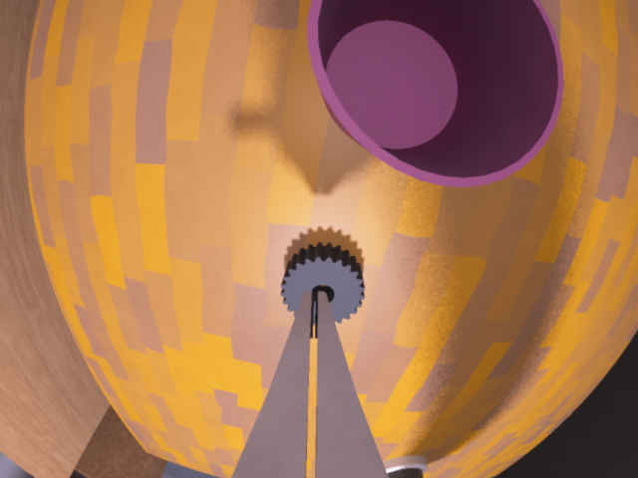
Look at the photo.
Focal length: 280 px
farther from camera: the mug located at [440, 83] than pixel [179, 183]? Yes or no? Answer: no
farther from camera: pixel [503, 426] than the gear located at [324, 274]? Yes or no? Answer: yes
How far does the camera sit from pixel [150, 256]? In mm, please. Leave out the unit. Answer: 201
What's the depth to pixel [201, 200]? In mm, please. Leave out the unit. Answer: 181
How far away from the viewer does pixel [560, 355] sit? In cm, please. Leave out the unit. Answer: 23.8
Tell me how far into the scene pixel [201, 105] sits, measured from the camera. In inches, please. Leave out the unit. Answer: 6.1
